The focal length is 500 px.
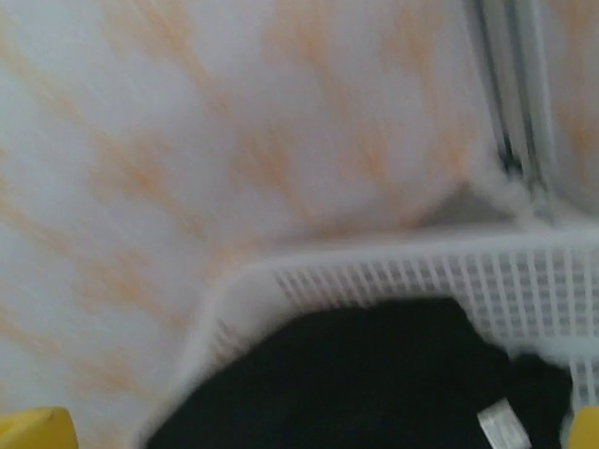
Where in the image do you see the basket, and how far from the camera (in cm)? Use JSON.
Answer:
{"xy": [416, 262], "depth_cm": 33.4}

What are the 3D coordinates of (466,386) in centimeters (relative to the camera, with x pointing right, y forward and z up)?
(10.7, 30.8, -10.4)

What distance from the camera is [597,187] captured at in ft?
1.40

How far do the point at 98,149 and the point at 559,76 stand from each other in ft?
1.12

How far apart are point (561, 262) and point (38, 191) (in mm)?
325

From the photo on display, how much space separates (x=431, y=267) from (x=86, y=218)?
0.757 ft

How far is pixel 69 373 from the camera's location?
0.39 m

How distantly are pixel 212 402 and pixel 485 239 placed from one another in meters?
0.20

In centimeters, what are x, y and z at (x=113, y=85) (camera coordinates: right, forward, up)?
(-10.7, 29.3, 8.0)

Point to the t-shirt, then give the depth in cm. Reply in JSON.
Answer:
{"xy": [378, 425], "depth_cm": 29.4}

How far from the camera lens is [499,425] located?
0.967ft

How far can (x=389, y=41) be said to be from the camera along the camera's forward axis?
364 millimetres

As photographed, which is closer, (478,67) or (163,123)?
(163,123)

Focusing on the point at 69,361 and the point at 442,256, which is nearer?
the point at 442,256

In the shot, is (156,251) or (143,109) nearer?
(143,109)

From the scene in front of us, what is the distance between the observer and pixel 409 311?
0.34 metres

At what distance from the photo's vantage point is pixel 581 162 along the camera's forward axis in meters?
0.42

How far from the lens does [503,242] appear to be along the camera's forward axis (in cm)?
30.3

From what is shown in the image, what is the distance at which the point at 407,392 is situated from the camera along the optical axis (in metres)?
0.30
